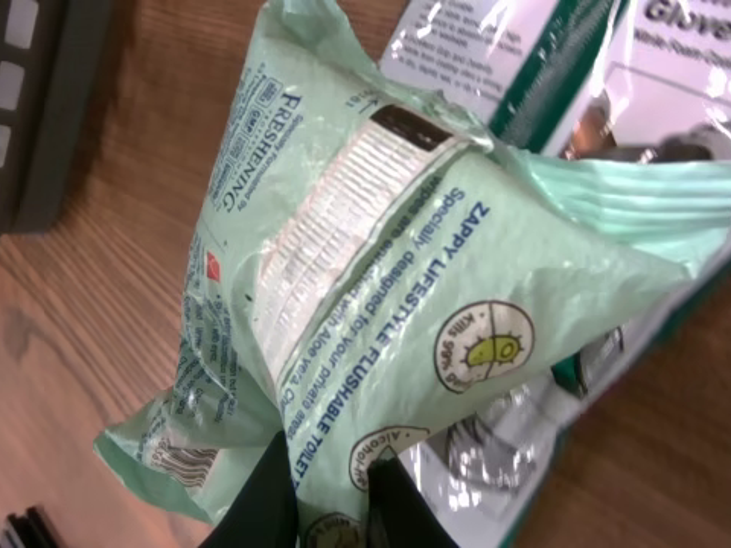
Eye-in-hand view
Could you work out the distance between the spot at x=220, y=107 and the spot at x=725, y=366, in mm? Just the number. 232
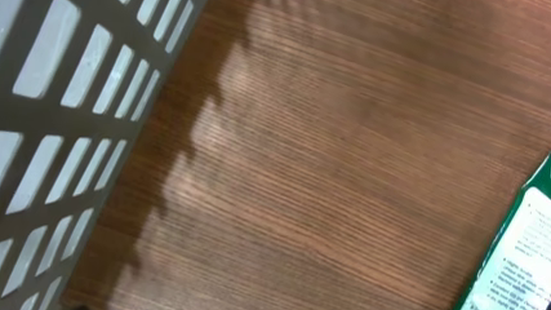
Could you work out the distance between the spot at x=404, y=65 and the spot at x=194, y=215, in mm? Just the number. 155
